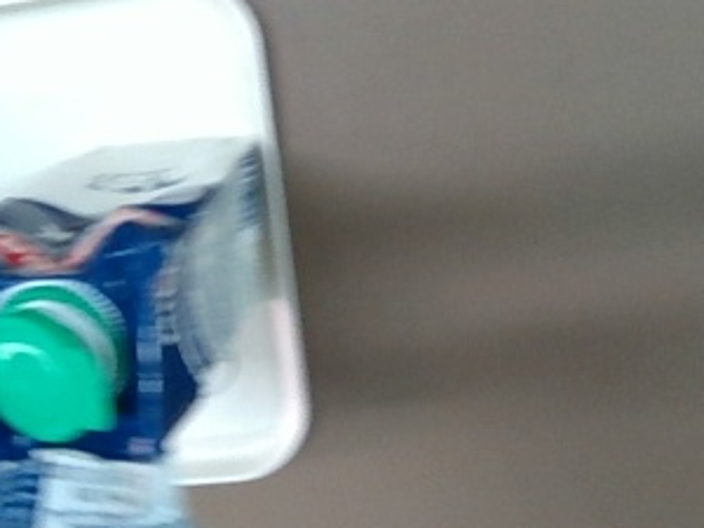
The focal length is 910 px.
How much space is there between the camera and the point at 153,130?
1.219 ft

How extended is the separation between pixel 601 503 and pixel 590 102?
0.576 ft

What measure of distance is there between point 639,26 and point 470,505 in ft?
0.71

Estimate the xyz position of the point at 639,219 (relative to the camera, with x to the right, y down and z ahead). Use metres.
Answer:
(0.116, -0.019, 0.390)

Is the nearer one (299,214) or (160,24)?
(160,24)

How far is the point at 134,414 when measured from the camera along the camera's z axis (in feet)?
0.64

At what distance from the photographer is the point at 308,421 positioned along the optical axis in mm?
408

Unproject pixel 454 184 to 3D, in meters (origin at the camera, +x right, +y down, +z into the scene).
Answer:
(0.041, -0.033, 0.385)

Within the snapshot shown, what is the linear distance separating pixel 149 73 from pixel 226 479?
7.17 inches

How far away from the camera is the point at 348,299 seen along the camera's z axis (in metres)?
0.40

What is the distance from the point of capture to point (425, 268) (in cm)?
39.3

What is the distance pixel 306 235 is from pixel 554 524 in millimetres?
170

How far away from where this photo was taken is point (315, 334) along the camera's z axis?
1.311ft

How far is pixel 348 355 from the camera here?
402 millimetres

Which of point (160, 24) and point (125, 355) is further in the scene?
point (160, 24)

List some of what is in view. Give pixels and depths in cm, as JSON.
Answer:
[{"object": "milk", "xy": [64, 367], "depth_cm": 18.4}]

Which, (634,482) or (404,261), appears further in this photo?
(634,482)

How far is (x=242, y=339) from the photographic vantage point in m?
0.39
